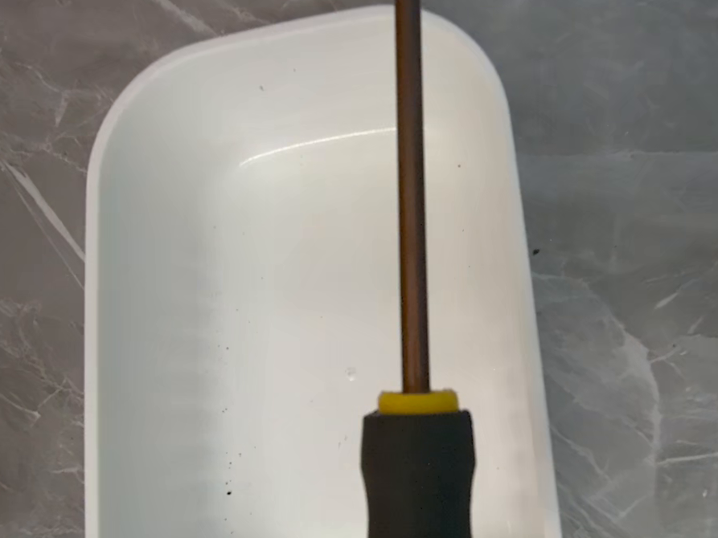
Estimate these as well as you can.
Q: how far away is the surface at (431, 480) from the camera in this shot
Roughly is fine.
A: 8 centimeters
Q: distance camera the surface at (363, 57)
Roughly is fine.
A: 23 centimeters
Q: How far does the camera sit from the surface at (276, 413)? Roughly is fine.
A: 26 centimeters
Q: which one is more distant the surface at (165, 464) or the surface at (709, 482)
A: The surface at (165, 464)
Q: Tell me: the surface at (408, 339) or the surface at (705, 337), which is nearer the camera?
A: The surface at (408, 339)
